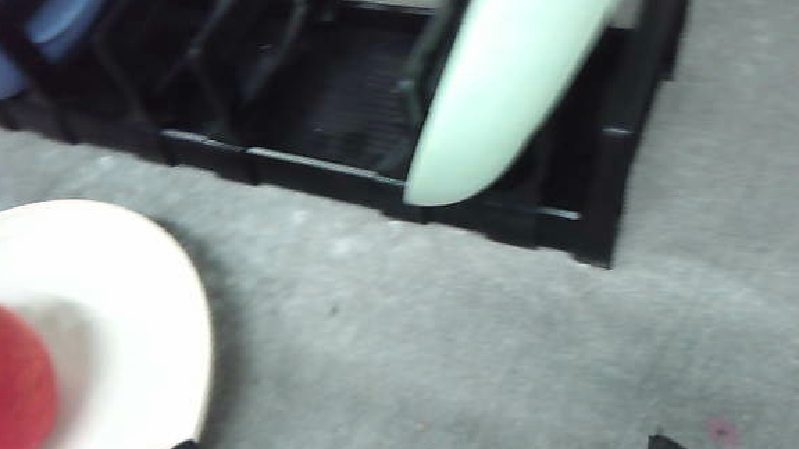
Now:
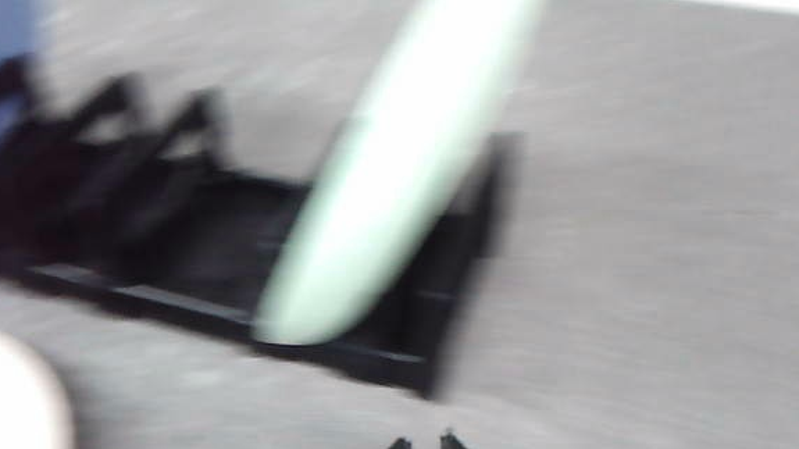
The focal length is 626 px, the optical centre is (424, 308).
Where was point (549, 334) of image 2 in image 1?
[753, 174]
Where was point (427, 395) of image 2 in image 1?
[601, 259]
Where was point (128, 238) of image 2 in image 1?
[241, 90]
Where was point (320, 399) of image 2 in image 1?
[468, 266]
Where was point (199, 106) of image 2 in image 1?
out of view
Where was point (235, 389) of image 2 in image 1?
[372, 258]
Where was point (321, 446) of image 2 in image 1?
[474, 320]
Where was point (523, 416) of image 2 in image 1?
[721, 279]
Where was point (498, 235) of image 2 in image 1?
[679, 51]
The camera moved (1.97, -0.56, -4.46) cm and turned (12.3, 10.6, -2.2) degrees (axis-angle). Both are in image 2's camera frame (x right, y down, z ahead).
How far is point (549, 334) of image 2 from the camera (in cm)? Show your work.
Same point in image 1: (753, 174)
Lens distortion: small
With the camera's turn undone = (753, 174) rotated by (-12.3, -10.6, 2.2) degrees = (614, 325)
Parallax in x = 614 − 549 = 65 px
Pixels from centre = 614 − 424 = 190 px
Depth = (focal length × move right − pixels from centre × move ahead) / parallax = (626 × 1.97 − 190 × (-4.46)) / 65 = (1233.22 − (-847.4)) / 65 = 2080.62 / 65 = 32.0 cm
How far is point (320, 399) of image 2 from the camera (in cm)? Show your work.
Same point in image 1: (468, 266)
Lens distortion: small
With the camera's turn undone = (468, 266) rotated by (-12.3, -10.6, 2.2) degrees = (350, 401)
Parallax in x = 350 − 320 = 30 px
Pixels from centre = 350 − 424 = -74 px
Depth = (focal length × move right − pixels from centre × move ahead) / parallax = (626 × 1.97 − (-74) × (-4.46)) / 30 = (1233.22 − 330.04) / 30 = 903.18 / 30 = 30.1 cm
